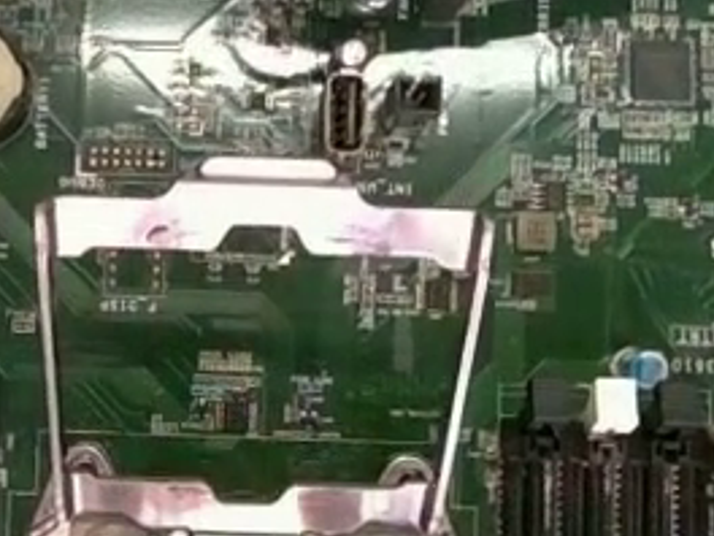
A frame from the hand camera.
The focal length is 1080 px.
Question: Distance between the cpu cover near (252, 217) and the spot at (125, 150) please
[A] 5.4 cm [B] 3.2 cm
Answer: [A]

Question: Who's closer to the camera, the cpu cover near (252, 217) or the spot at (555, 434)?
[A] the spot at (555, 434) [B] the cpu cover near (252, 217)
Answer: [B]

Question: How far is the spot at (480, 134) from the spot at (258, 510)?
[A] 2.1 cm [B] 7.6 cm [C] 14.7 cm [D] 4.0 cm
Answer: [B]

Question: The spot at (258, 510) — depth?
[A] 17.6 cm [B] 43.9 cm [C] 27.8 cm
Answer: [A]

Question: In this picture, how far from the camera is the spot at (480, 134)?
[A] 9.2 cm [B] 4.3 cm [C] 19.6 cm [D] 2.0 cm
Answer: [C]

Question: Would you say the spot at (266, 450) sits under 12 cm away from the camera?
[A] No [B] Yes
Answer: [A]

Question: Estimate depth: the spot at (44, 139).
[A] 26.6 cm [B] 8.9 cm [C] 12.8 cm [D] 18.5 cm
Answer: [D]

